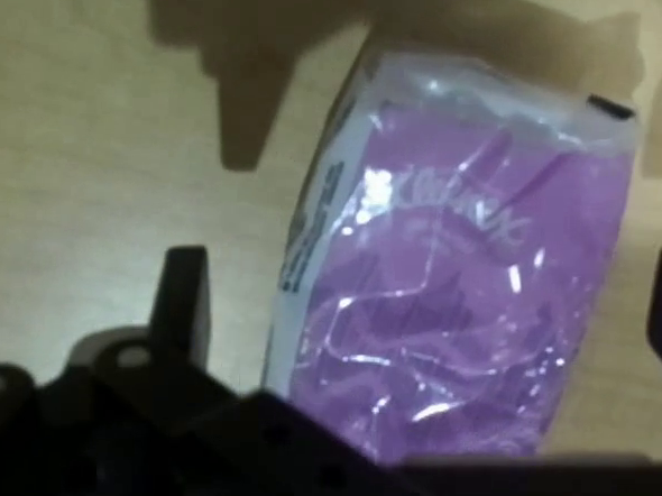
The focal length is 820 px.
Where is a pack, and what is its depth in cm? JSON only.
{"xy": [456, 240], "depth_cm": 16.7}
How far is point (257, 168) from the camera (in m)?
0.188
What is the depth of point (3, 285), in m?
0.200
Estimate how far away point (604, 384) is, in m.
0.206
